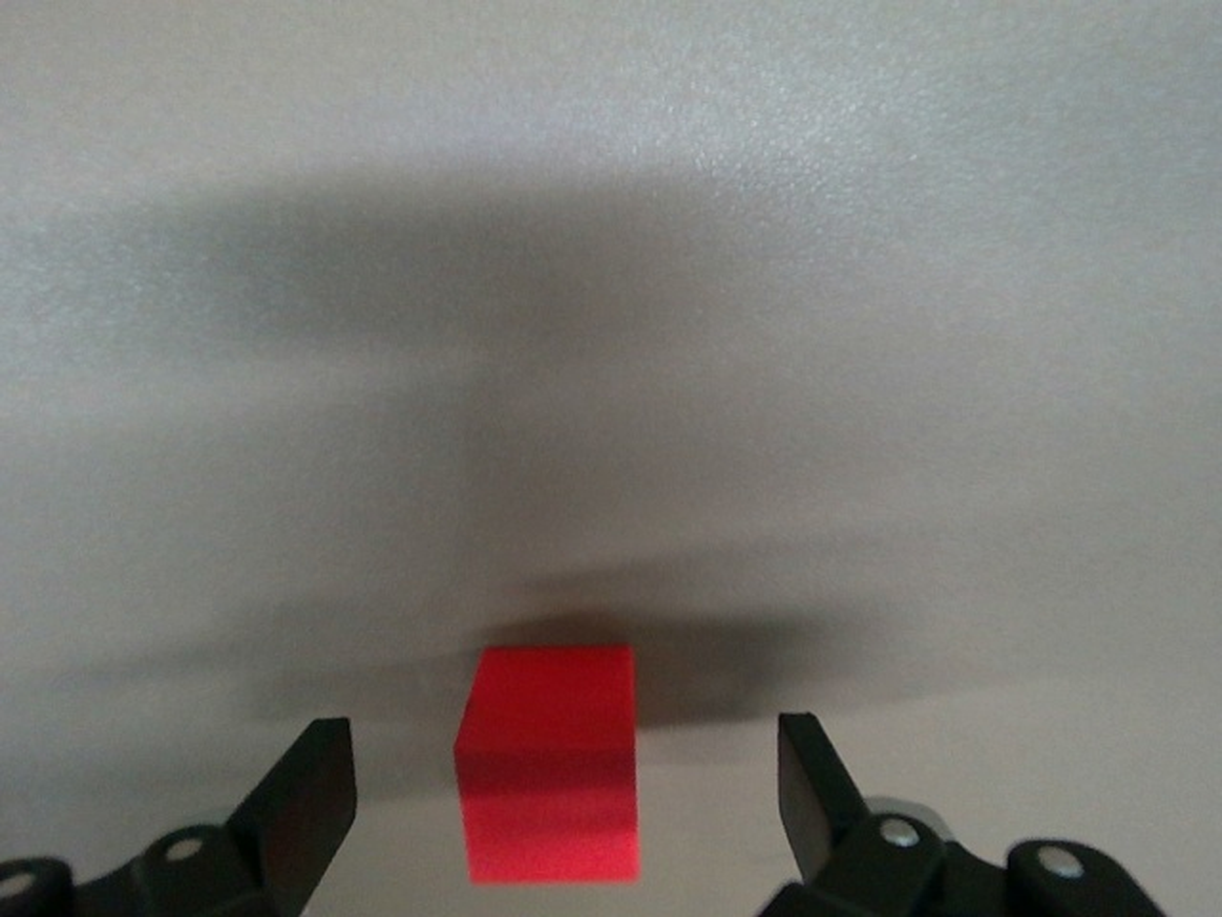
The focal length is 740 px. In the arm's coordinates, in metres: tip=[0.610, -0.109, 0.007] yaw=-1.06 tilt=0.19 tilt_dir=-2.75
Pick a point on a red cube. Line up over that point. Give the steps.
Red cube: pixel (545, 749)
Spot straight below the gripper: (566, 730)
Offset right in the image: about -0.003 m
Offset up in the image: about 0.010 m (measured parallel to the ground, though from here the point appears below the landing spot)
Image right, in the arm's axes = (cos(yaw), sin(yaw)) = (cos(-1.06), sin(-1.06)) = (0.489, -0.872)
Image up, in the arm's axes = (-sin(yaw), cos(yaw)) = (0.872, 0.489)
Move = offset right * image right + offset up * image up = -0.003 * (0.489, -0.872) + 0.010 * (0.872, 0.489) = (0.007, 0.008) m
Goal = tip + move = (0.610, -0.109) + (0.007, 0.008) = (0.617, -0.101) m
Length of the move = sqrt(0.007^2 + 0.008^2) = 0.011 m
Lined up before moving (within 0.02 m)? 0.011 < 0.02, so yes
